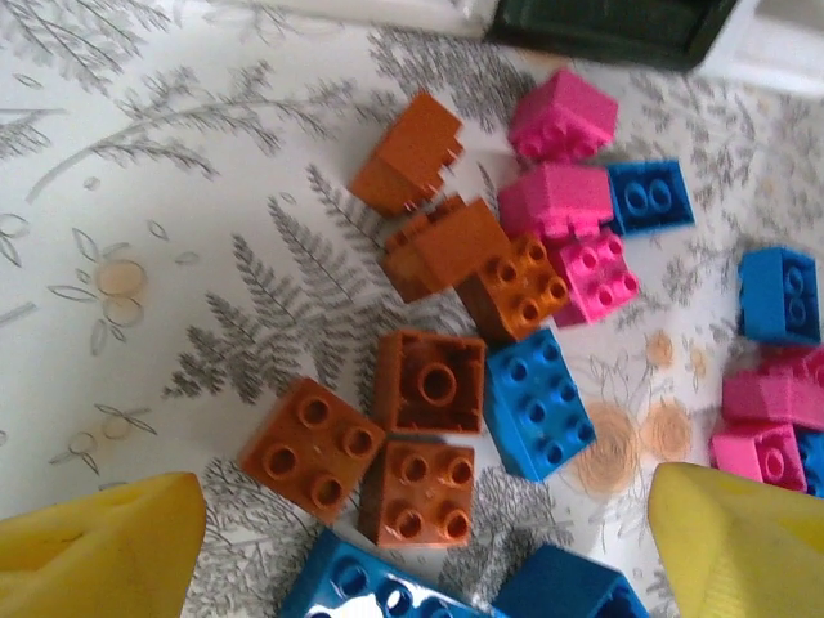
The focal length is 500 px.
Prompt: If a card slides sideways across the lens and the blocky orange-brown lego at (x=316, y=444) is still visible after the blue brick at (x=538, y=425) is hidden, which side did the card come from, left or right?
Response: Right.

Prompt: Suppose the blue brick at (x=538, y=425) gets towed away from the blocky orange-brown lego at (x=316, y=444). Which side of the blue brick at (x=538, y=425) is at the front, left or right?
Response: Right.

